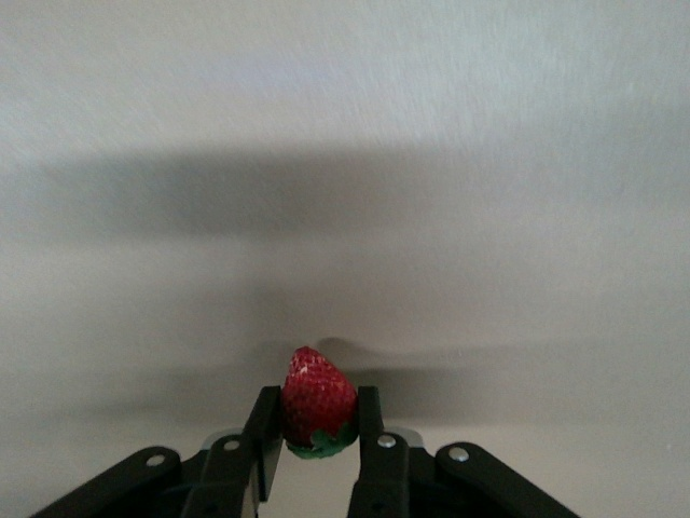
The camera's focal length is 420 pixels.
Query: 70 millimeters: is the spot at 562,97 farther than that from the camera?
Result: yes
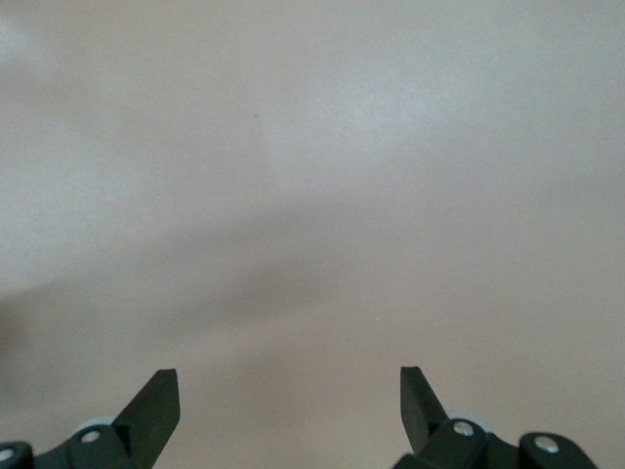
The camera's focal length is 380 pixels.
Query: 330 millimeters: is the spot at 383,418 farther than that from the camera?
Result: yes
